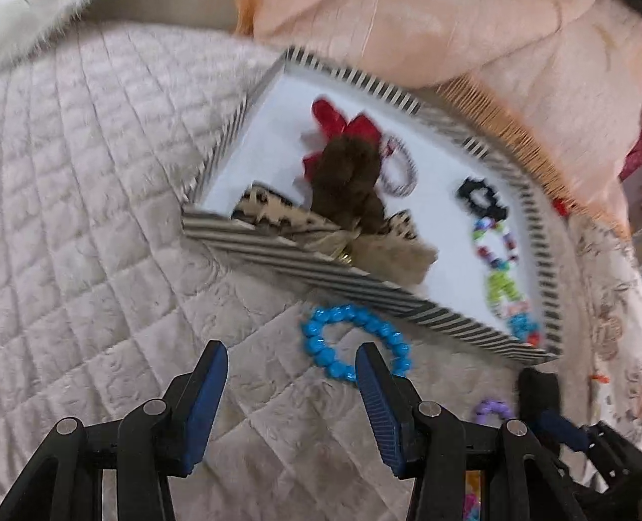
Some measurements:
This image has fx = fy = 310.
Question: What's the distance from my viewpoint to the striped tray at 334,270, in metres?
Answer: 0.165 m

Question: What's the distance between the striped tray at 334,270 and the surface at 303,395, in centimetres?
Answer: 7.0 cm

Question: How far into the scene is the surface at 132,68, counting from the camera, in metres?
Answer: 0.222 m

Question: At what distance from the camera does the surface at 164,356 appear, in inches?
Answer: 5.4 in

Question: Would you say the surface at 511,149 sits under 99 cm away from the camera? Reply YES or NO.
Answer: YES

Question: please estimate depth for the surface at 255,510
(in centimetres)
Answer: 11.6 cm

